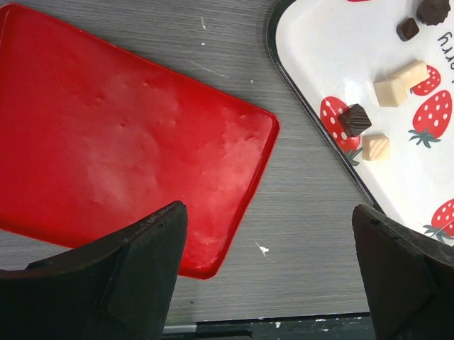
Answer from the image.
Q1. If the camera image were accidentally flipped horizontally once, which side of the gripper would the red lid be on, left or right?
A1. Right

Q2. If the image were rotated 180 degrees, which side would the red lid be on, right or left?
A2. Right

